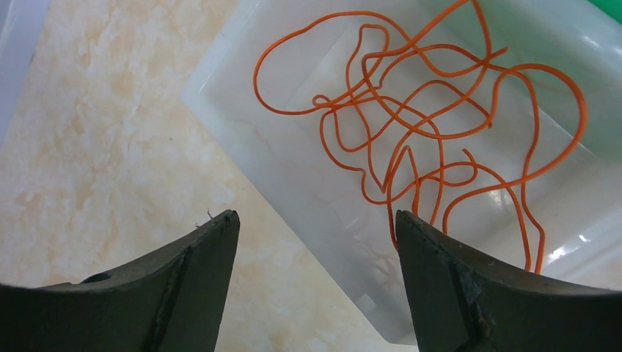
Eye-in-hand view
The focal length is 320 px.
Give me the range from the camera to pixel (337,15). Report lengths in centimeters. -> 19 centimeters
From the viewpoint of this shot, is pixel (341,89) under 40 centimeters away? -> yes
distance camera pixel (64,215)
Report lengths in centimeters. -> 32 centimeters
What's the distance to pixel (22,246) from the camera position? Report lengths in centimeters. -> 36 centimeters
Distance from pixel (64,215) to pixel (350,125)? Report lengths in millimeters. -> 318 millimeters
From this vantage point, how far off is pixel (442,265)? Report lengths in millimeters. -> 90 millimeters
